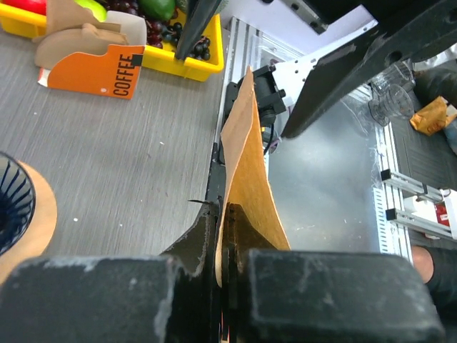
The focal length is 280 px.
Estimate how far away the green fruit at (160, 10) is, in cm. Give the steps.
True size ≈ 5.7 cm
Edges: (142, 10), (173, 10)
Size in the image = 173 - 142 = 31 px
Distance from the camera = focal length × true size / size in the image = 280 × 5.7 / 31 = 51.5 cm
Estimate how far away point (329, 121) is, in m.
0.749
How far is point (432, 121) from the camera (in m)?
2.682
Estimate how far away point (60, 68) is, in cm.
40.3
